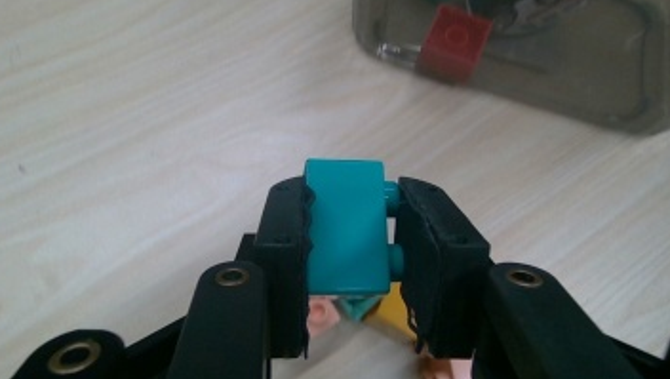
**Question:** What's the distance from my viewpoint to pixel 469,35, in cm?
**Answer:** Roughly 23 centimeters

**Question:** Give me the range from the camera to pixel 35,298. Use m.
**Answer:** Roughly 0.19 meters

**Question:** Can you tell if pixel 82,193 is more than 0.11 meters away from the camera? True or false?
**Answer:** True

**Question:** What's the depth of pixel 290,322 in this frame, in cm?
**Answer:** Roughly 8 centimeters

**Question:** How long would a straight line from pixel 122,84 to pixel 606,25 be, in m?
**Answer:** Roughly 0.32 meters

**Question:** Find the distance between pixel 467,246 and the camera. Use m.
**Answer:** Roughly 0.08 meters

